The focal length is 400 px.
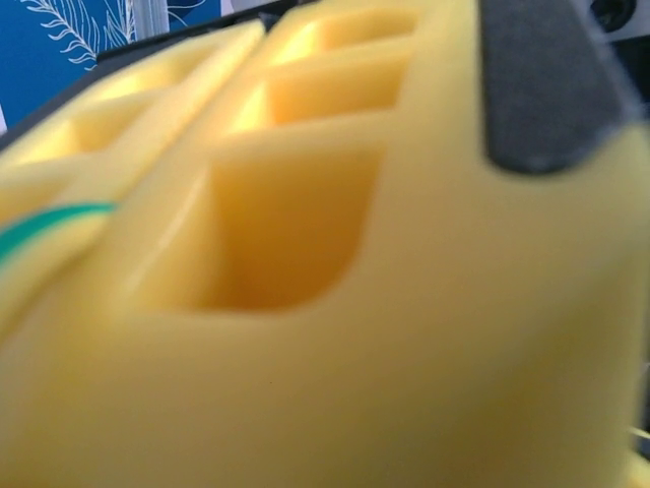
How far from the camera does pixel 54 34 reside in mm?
517

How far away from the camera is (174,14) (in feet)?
2.160

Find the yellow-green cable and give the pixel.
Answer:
[41, 226]

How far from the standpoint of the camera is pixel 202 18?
64.9cm

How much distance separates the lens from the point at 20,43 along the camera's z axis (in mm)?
479

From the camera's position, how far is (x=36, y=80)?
503mm
